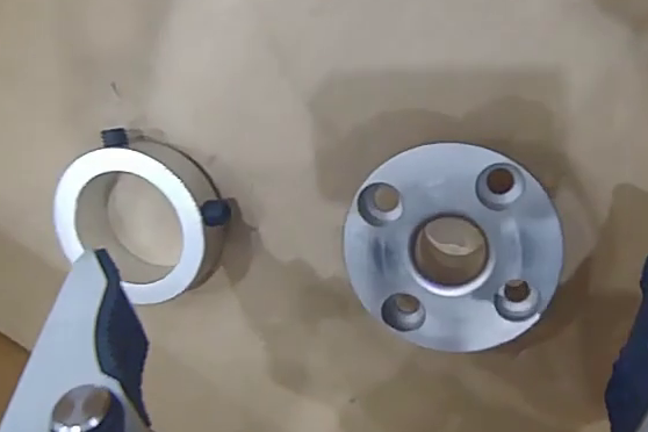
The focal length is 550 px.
What width must the gripper clear to close on the round metal flange @ x=454, y=245?
Options: 5.6 cm | 3.3 cm
5.6 cm

